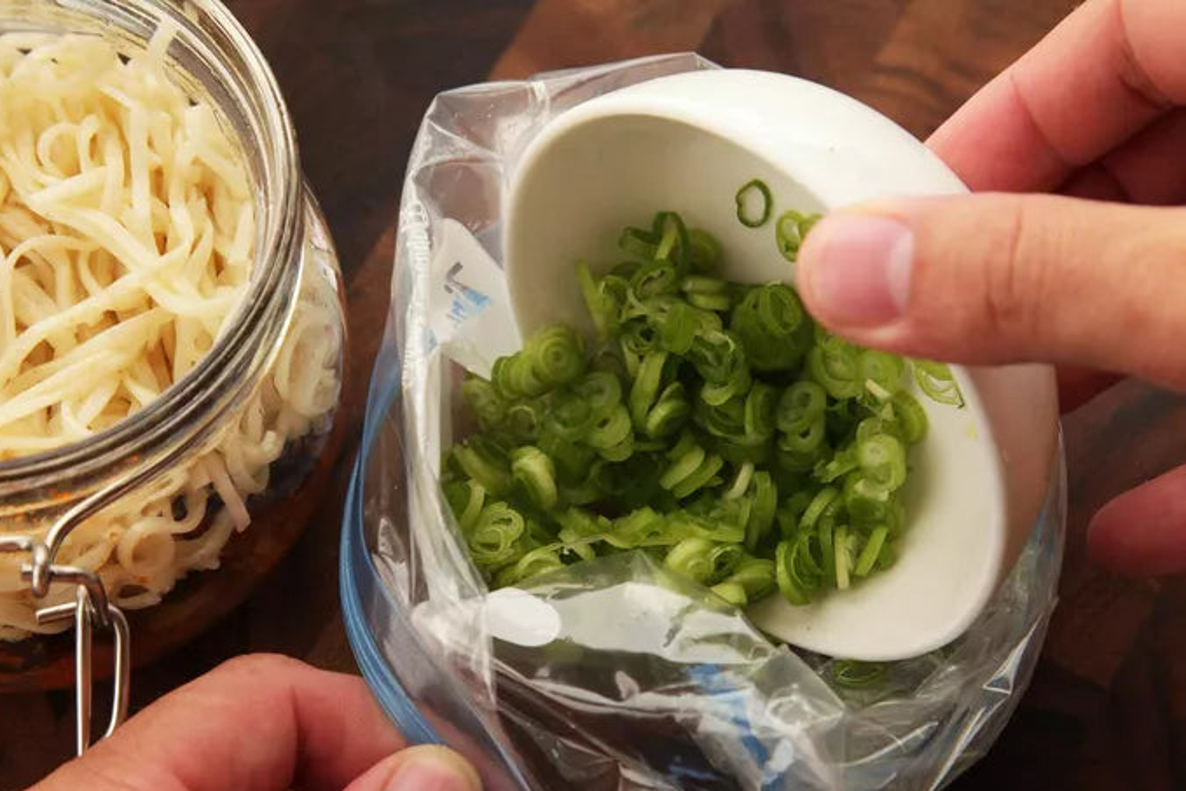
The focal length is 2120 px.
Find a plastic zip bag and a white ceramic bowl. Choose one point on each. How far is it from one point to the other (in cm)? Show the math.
Plastic zip bag: pixel (622, 636), depth ≈ 33.4 cm
White ceramic bowl: pixel (804, 175), depth ≈ 30.9 cm
Offset in the image plane ≈ 7.3 cm
Depth offset = 33.4 − 30.9 = 2.5 cm
Total distance = √(offset in the image plane² + depth offset²) = √(7.3² + 2.5²) = 7.7 cm
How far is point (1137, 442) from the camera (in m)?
0.405
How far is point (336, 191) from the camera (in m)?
0.424
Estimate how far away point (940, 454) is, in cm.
32.5
